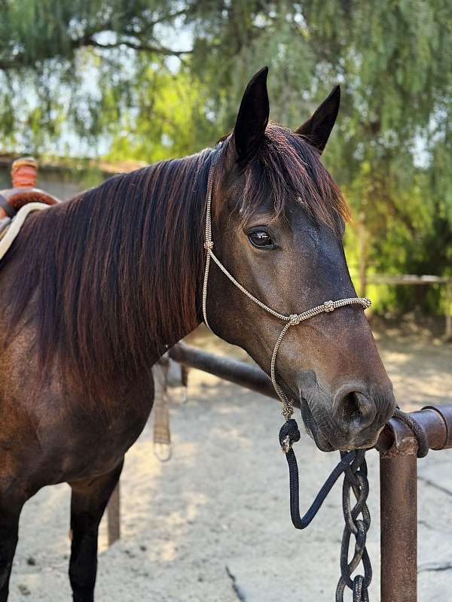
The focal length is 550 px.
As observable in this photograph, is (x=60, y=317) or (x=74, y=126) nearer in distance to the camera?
(x=60, y=317)

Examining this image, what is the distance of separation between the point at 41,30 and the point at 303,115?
2.60 metres

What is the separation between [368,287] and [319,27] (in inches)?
267

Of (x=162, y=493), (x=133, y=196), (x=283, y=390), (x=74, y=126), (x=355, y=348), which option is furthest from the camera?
(x=74, y=126)

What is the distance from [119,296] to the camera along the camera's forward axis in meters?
1.41

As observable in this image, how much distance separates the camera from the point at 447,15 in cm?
469

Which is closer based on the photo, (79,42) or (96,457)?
(96,457)

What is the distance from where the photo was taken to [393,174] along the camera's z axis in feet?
19.6

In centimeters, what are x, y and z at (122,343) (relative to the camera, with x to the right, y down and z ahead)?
(-27, 11, 143)

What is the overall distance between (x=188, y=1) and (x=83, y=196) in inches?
182

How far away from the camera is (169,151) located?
21.8 ft

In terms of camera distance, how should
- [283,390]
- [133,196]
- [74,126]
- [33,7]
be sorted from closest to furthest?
[283,390], [133,196], [33,7], [74,126]

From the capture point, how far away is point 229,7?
5312 mm

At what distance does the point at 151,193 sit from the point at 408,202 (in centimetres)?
671

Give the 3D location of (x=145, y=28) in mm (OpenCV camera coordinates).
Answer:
(-795, -2705, 5488)

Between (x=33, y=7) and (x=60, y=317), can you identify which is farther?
(x=33, y=7)

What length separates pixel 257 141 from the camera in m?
1.20

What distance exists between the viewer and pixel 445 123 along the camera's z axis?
510 centimetres

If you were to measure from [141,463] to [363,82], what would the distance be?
361 cm

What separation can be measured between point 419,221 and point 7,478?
800cm

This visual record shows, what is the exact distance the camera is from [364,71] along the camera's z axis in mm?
4633

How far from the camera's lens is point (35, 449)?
141 centimetres

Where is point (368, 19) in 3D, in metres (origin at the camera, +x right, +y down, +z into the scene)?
(1.21, -2.38, 4.70)
